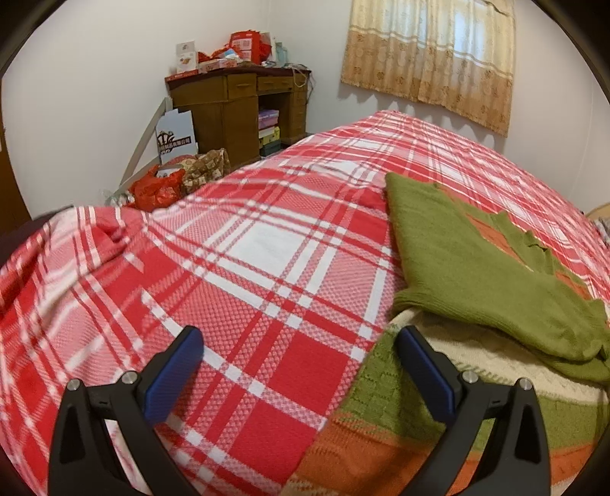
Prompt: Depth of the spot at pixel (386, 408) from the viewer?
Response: about 0.086 metres

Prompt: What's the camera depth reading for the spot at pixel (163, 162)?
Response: about 1.329 metres

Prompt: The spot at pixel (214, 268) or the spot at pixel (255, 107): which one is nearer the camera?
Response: the spot at pixel (214, 268)

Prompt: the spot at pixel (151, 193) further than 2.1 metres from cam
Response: no

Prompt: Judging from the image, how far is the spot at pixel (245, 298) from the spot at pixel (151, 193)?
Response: about 1.350 metres

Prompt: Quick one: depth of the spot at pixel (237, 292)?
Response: about 0.133 metres

